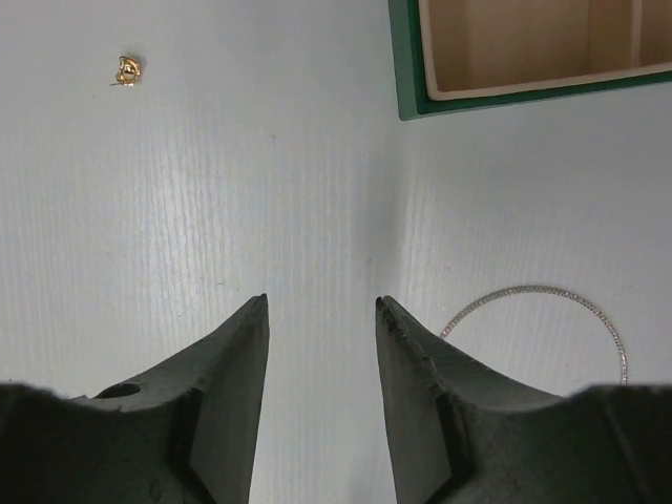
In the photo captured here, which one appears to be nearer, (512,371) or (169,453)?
(169,453)

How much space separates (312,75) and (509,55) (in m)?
0.087

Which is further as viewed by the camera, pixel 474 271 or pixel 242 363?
pixel 474 271

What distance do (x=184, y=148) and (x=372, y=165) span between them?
90 mm

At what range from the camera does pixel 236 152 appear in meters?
0.216

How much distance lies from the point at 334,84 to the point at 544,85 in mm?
93

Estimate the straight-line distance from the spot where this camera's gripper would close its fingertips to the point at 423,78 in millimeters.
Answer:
82

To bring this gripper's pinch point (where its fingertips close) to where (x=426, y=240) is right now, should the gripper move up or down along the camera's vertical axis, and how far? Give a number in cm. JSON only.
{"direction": "up", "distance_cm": 2.3}

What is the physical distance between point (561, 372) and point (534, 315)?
0.119ft

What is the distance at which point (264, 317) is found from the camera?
12.8 cm

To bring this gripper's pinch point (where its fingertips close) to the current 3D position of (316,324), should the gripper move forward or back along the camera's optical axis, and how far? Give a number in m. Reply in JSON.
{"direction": "forward", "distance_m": 0.087}

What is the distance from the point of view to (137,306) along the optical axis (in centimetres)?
23.6

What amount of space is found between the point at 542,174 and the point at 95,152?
0.214 metres

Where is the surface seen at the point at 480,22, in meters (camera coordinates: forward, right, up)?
(0.197, 0.062, 0.099)

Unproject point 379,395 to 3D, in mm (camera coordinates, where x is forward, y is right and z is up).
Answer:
(246, 23, -78)

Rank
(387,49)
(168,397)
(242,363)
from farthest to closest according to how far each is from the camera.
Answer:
1. (387,49)
2. (242,363)
3. (168,397)

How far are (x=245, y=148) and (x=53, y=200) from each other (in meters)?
0.102

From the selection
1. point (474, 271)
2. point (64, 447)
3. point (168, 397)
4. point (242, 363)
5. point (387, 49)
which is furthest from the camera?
point (474, 271)

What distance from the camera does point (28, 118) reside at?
21.3 centimetres

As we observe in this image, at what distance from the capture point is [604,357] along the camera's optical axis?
0.237 m

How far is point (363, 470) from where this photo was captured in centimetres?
25.8

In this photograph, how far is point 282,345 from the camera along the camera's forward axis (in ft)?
0.786

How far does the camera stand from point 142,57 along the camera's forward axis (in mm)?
206

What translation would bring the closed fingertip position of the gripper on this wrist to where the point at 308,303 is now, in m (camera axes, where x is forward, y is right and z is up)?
(0.084, -0.009, -0.009)

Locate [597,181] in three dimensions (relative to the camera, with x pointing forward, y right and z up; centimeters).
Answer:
(21.5, 12.3, 3.3)

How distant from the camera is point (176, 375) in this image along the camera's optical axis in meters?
0.082

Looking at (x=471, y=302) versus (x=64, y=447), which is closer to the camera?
(x=64, y=447)
